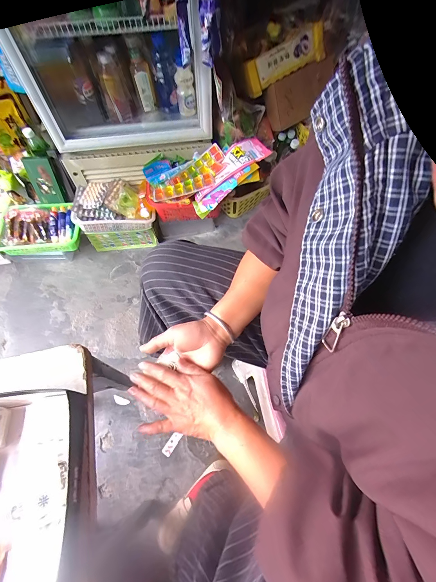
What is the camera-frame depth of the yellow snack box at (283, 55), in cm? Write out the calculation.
Edges: (245, 82), (323, 36)
True size across the line of sight ≈ 30.7 cm
Size in pixels = √((323 - 245)² + (82 - 36)²) = 91 px
Focal length ≈ 270 px
Distance from the camera = focal length × true size / size in pixels = 270 × 30.7 / 91 = 91.1 cm
